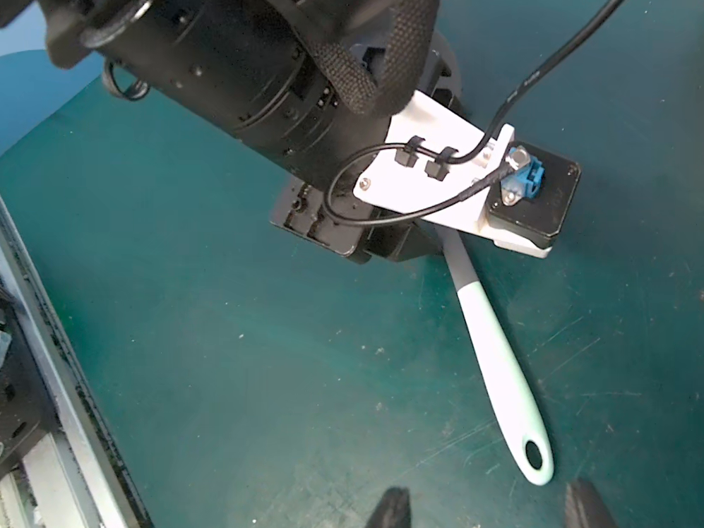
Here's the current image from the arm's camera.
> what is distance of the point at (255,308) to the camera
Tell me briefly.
About 36.4cm.
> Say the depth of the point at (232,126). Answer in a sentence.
I'd say 20.1cm.
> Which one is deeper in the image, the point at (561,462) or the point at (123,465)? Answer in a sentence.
The more distant is the point at (123,465).
